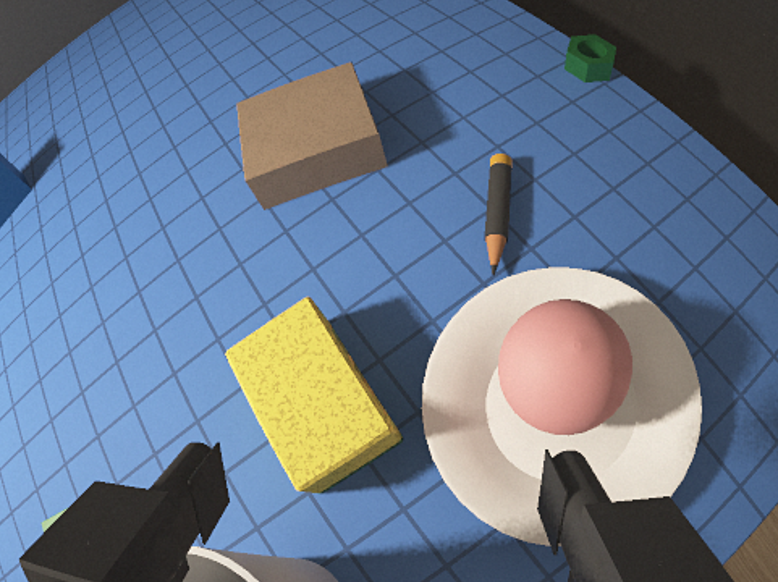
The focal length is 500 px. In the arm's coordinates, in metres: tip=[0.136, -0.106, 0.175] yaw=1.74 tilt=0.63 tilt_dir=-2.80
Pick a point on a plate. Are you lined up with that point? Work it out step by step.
Plate: at (511, 450)
Spot straight below the gripper: (428, 495)
Gap right in the picture ≈ 0.046 m
Gap up in the picture ≈ 0.024 m
Picture right, in the arm's axes = (cos(yaw), sin(yaw)) = (cos(1.74), sin(1.74)) = (-0.168, 0.986)
Picture up, in the arm's axes = (-sin(yaw), cos(yaw)) = (-0.986, -0.168)
Move = gap right × picture right + gap up × picture up = 0.046 × (-0.168, 0.986) + 0.024 × (-0.986, -0.168) = (-0.031, 0.041) m
Goal = tip + move = (0.136, -0.106) + (-0.031, 0.041) = (0.105, -0.065) m
Distance to move = √((-0.031)² + 0.041²) = 0.051 m
Lined up (within 0.02 m)? 0.051 ≥ 0.02, so no
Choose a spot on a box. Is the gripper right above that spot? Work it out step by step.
Box: at (308, 136)
Spot straight below the gripper: (428, 495)
Gap right in the picture ≈ -0.079 m
Gap up in the picture ≈ 0.222 m
Picture right, in the arm's axes = (cos(yaw), sin(yaw)) = (cos(1.74), sin(1.74)) = (-0.168, 0.986)
Picture up, in the arm's axes = (-sin(yaw), cos(yaw)) = (-0.986, -0.168)
Move = gap right × picture right + gap up × picture up = -0.079 × (-0.168, 0.986) + 0.222 × (-0.986, -0.168) = (-0.206, -0.115) m
Goal = tip + move = (0.136, -0.106) + (-0.206, -0.115) = (-0.070, -0.221) m
Distance to move = √((-0.206)² + (-0.115)²) = 0.236 m
Lined up (within 0.02 m)? 0.236 ≥ 0.02, so no
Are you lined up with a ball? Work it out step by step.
Ball: at (565, 367)
Spot straight below the gripper: (428, 495)
Gap right in the picture ≈ 0.065 m
Gap up in the picture ≈ 0.050 m
Picture right, in the arm's axes = (cos(yaw), sin(yaw)) = (cos(1.74), sin(1.74)) = (-0.168, 0.986)
Picture up, in the arm's axes = (-sin(yaw), cos(yaw)) = (-0.986, -0.168)
Move = gap right × picture right + gap up × picture up = 0.065 × (-0.168, 0.986) + 0.050 × (-0.986, -0.168) = (-0.060, 0.056) m
Goal = tip + move = (0.136, -0.106) + (-0.060, 0.056) = (0.076, -0.050) m
Distance to move = √((-0.060)² + 0.056²) = 0.082 m
Lined up (within 0.02 m)? 0.082 ≥ 0.02, so no
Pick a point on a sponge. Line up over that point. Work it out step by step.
Sponge: at (311, 398)
Spot straight below the gripper: (428, 495)
Gap right in the picture ≈ -0.056 m
Gap up in the picture ≈ 0.046 m
Picture right, in the arm's axes = (cos(yaw), sin(yaw)) = (cos(1.74), sin(1.74)) = (-0.168, 0.986)
Picture up, in the arm's axes = (-sin(yaw), cos(yaw)) = (-0.986, -0.168)
Move = gap right × picture right + gap up × picture up = -0.056 × (-0.168, 0.986) + 0.046 × (-0.986, -0.168) = (-0.036, -0.063) m
Goal = tip + move = (0.136, -0.106) + (-0.036, -0.063) = (0.100, -0.169) m
Distance to move = √((-0.036)² + (-0.063)²) = 0.073 m
Lined up to begin with (within 0.02 m)? 0.073 ≥ 0.02, so no
